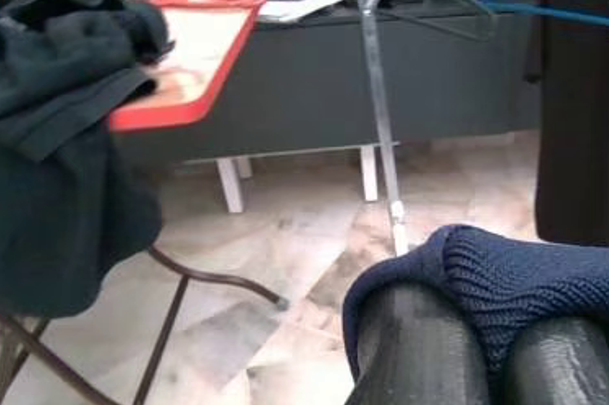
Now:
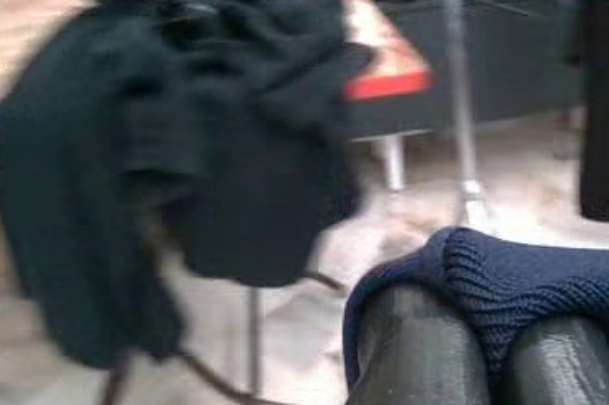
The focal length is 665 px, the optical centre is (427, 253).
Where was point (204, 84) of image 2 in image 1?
out of view
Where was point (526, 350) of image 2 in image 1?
on the gripper
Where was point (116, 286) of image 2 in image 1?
out of view
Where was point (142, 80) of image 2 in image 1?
out of view
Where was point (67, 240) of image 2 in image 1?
out of view
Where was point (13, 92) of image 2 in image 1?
out of view
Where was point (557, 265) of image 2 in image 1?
on the gripper
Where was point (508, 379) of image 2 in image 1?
on the gripper
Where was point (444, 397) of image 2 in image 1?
on the gripper
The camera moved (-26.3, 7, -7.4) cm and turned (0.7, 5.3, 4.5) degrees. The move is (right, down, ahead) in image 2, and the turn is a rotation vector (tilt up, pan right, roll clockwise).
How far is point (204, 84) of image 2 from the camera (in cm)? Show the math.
In image 1: out of view, so can't triangulate
Depth by eye ≈ 60.6 cm
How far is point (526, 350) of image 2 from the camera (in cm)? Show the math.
In image 1: it moves with the camera, so can't triangulate
Depth by eye ≈ 7.3 cm
